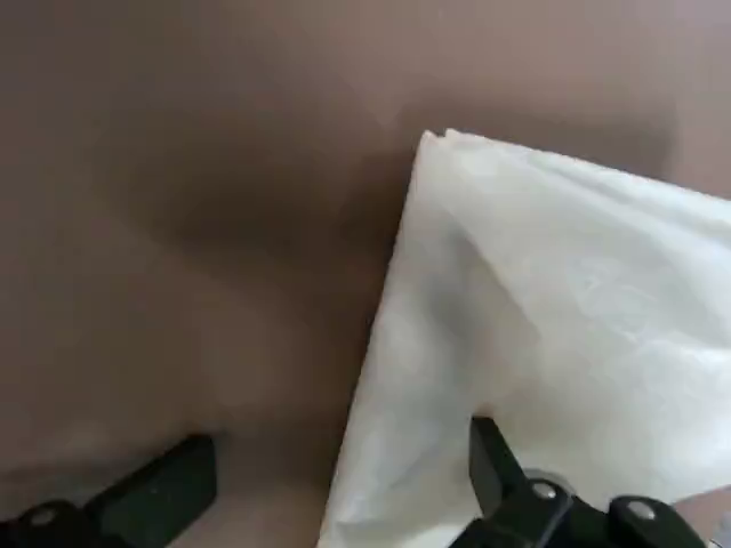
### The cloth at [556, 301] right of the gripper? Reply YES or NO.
YES.

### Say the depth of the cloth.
Roughly 15.5 centimeters.

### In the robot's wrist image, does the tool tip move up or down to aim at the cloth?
Up.

